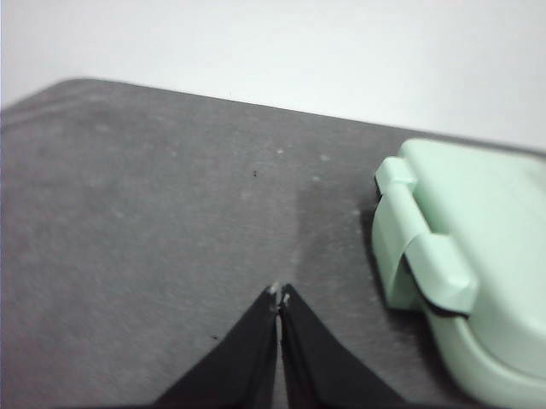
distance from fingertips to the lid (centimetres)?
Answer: 20.4
